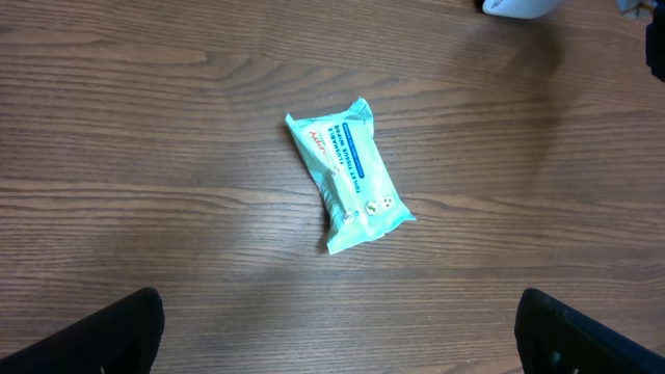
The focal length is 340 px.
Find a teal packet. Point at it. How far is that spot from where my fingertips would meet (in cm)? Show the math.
Where the fingertips would meet: at (330, 307), depth ≈ 9.5 cm
Teal packet: at (334, 136), depth ≈ 28.6 cm
Ahead = object depth − fingertip depth = 28.6 − 9.5 = 19.1 cm
Right of the fingertips ≈ 0.1 cm
Down from the fingertips ≈ -7.7 cm
Straight-line distance = √(ahead² + right² + down²) = √(19.1² + 0.1² + (-7.7)²) = 20.6 cm
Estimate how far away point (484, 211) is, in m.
0.349
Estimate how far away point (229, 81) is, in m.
0.303
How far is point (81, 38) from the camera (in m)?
0.278
